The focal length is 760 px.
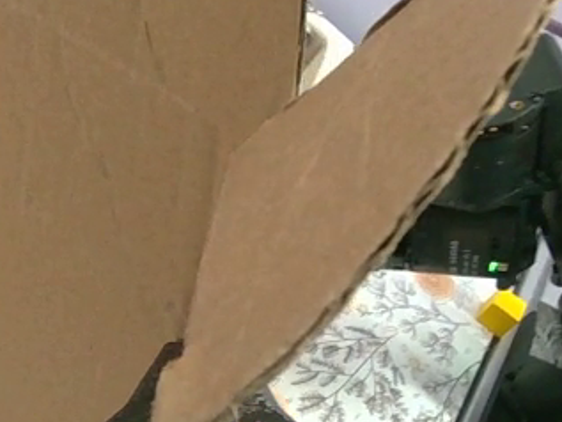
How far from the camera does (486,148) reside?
30.5cm

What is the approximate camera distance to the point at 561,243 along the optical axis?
35.3 cm

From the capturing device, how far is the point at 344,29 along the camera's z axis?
0.849 m

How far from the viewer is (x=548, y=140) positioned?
0.322 metres

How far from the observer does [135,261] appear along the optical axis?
137 millimetres

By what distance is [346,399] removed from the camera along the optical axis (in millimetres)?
513

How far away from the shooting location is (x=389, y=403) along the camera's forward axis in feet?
1.734

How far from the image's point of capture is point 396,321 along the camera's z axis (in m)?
0.585

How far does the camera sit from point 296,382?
1.656 ft
